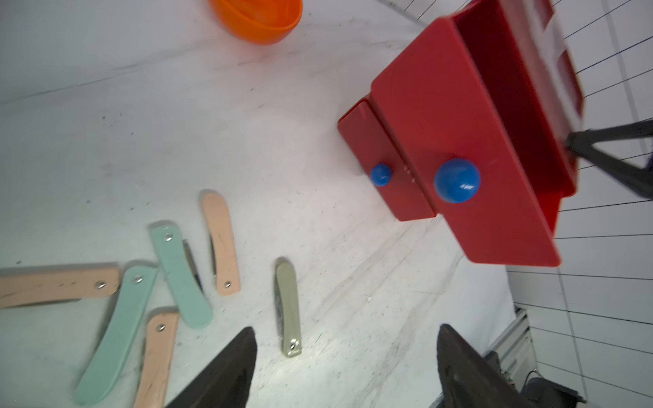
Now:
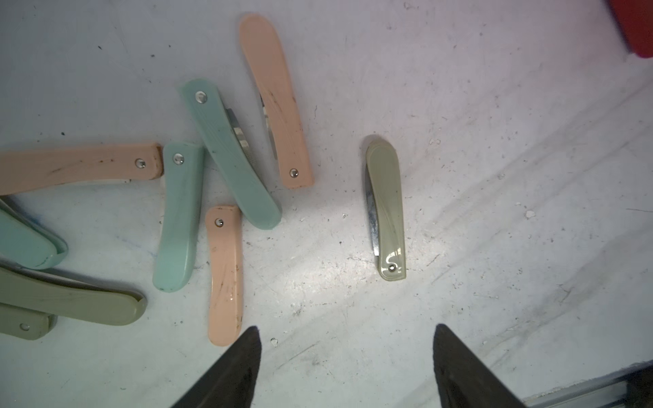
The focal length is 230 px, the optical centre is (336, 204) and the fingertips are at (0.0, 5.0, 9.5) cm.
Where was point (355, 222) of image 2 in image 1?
[266, 315]
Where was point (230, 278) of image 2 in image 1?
[159, 378]
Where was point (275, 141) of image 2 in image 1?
[217, 263]
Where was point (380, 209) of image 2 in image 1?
[284, 304]
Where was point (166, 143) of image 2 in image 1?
[129, 268]
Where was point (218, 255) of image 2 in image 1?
[152, 358]
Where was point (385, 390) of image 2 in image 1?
out of view
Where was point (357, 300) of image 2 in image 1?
[266, 381]
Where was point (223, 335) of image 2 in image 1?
out of view
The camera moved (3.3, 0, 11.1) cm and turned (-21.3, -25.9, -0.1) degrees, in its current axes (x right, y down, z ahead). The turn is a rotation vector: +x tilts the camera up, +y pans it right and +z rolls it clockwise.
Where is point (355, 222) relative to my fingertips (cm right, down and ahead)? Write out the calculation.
Match in image 1: (266, 315)
Lens distortion: small
With the camera's turn undone = (266, 315) rotated by (21.3, 25.9, 0.1) degrees = (375, 219)
Disparity in x = 375 - 355 = 20 px
Pixels from centre = 375 - 336 = 39 px
Depth = (focal length * move right - pixels from centre * move ahead) / disparity = (230 * 3.3 - 39 * 11.1) / 20 = (759 - 432.9) / 20 = 326.1 / 20 = 16.3 cm
Right of the camera = (x - centre x) * depth / focal length = (355 - 336) * 16.3 / 230 = 1.3 cm
Down from the camera = (y - centre y) * depth / focal length = (222 - 204) * 16.3 / 230 = 1.3 cm
From the fingertips = (right, down, depth) - fingertips = (1.3, 1.3, 16.3) - (0.0, 5.0, 9.5) = (1.3, -3.7, 6.8) cm
Between the fingers? no
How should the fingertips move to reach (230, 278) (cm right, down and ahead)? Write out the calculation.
Match in image 1: (159, 378)
Lens distortion: small
With the camera's turn undone = (159, 378) rotated by (21.3, 25.9, 0.1) degrees = (303, 251)
Disparity in x = 303 - 230 = 73 px
Pixels from centre = 303 - 336 = -33 px
Depth = (focal length * move right - pixels from centre * move ahead) / disparity = (230 * 3.3 - (-33) * 11.1) / 73 = (759 - (-366.3)) / 73 = 1125.3 / 73 = 15.4 cm
Right of the camera ≈ -7.1 cm
Down from the camera ≈ 4.6 cm
From the fingertips = (right, down, depth) - fingertips = (-7.1, 4.6, 15.4) - (0.0, 5.0, 9.5) = (-7.1, -0.4, 5.9) cm
Between the fingers? no
